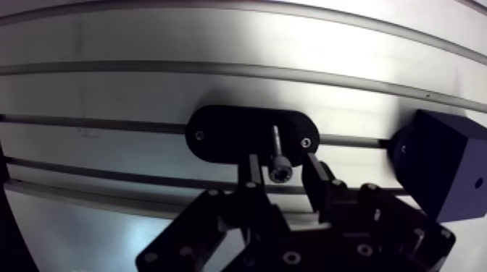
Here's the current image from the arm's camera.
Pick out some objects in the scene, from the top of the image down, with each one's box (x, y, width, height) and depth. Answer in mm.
black oval plate: [185, 106, 135, 60]; 206 mm
dark blue block: [388, 110, 99, 112]; 173 mm

